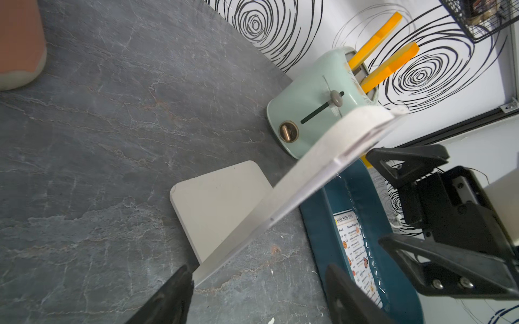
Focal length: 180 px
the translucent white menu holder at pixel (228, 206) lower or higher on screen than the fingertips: Higher.
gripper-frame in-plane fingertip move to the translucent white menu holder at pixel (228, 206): 41 mm to the left; 72 mm down.
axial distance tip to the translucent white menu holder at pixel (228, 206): 134 mm.
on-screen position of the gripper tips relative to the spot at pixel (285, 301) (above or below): Above.
